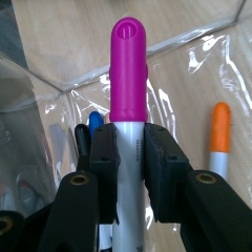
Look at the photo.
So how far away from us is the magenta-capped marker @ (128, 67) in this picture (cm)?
About 10.8 cm from the camera.
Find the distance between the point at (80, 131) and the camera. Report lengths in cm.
23.6 cm or so.
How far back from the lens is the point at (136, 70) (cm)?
Estimated at 10.9 cm.
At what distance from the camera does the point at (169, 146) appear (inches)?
Depth: 3.4 in.
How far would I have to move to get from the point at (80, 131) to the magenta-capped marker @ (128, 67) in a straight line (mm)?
Best guess: 141 mm.
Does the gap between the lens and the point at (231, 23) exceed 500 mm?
No
